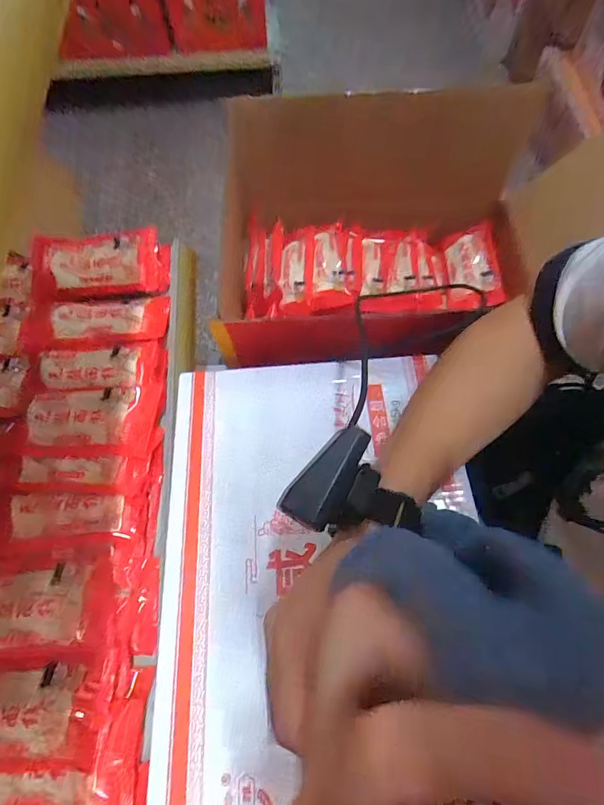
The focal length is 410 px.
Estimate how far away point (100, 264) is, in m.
0.52
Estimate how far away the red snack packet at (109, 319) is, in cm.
50.0
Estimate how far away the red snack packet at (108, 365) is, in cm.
47.1
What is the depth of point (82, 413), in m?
0.43
